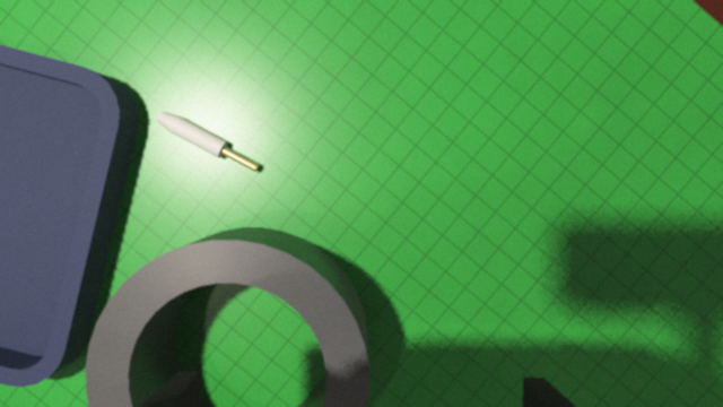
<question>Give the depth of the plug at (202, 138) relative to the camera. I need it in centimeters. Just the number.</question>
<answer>22.9</answer>
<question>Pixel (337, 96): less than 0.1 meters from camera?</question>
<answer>no</answer>
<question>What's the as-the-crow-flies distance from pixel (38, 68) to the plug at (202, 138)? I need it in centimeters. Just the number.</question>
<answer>7.3</answer>
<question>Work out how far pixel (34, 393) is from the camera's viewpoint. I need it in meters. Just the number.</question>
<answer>0.243</answer>
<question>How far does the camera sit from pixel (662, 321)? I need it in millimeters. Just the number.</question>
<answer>243</answer>
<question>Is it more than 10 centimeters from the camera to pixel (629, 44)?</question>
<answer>yes</answer>
